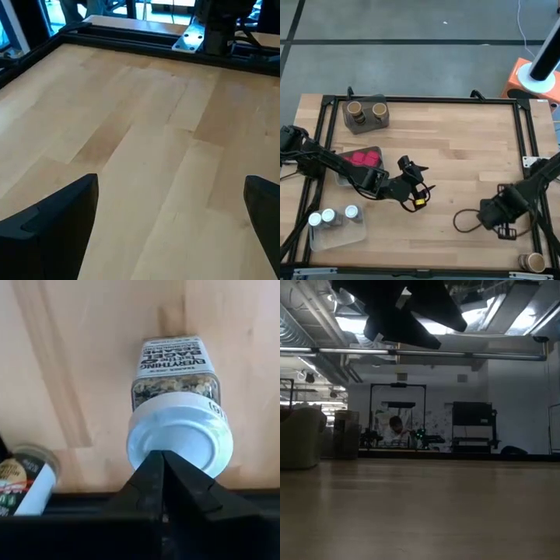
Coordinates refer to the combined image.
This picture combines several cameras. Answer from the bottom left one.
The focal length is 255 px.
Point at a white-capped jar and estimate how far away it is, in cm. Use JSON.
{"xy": [178, 397], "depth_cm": 10.2}
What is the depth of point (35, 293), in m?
0.162
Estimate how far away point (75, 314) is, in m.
0.168
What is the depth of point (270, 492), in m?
0.245
